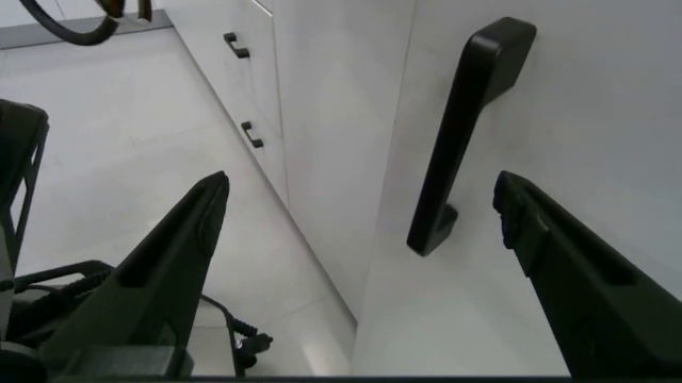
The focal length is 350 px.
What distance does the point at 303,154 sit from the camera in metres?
0.580

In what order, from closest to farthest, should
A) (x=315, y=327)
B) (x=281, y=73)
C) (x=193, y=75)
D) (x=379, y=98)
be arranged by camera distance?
(x=379, y=98) < (x=281, y=73) < (x=315, y=327) < (x=193, y=75)

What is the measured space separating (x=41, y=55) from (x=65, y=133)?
780mm

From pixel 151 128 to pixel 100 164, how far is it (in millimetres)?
200

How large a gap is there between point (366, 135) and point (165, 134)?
1.019 metres

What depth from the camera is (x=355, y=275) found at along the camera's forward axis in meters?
0.549

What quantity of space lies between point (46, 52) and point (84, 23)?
1.240 feet

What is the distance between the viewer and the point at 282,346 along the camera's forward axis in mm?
702

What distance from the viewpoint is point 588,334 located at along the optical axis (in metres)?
0.075

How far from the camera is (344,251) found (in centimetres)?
55.2

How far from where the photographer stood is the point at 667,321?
0.214ft

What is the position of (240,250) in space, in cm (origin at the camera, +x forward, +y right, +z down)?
(86.2, -23.6, 13.9)

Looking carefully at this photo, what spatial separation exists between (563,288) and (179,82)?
1522 millimetres

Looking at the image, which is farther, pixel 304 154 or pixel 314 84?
pixel 304 154

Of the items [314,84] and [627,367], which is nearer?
[627,367]

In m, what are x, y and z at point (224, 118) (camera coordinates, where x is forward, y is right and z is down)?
(1.207, -0.387, -0.263)

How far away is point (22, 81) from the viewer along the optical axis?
1.512 meters

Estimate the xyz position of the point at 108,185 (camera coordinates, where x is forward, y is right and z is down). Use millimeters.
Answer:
(1040, -680, -27)

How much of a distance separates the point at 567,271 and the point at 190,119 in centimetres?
129.7

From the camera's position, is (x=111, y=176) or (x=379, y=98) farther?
(x=111, y=176)

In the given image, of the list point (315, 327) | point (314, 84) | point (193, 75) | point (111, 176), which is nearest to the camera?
point (314, 84)

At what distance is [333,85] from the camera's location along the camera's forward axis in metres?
0.402

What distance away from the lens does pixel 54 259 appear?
2.886ft
